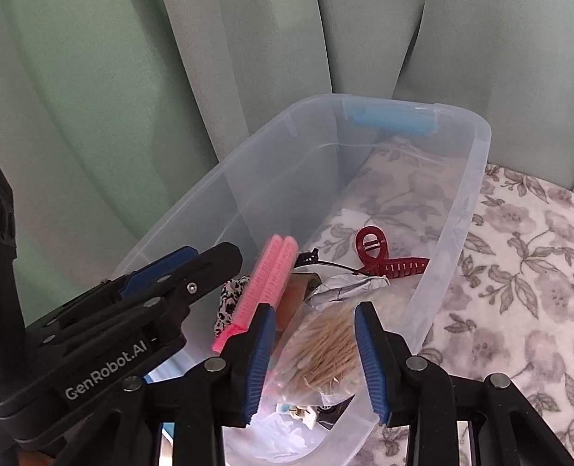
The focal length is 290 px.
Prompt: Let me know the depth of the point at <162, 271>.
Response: Its depth is about 16.3 cm.

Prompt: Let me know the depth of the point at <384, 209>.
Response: Its depth is about 37.0 cm.

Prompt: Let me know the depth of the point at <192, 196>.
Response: Its depth is about 23.0 cm.

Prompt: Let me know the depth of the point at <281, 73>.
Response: Its depth is about 27.9 cm.

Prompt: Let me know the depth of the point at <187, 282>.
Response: Its depth is about 11.9 cm.

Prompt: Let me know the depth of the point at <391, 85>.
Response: Its depth is about 32.9 cm.

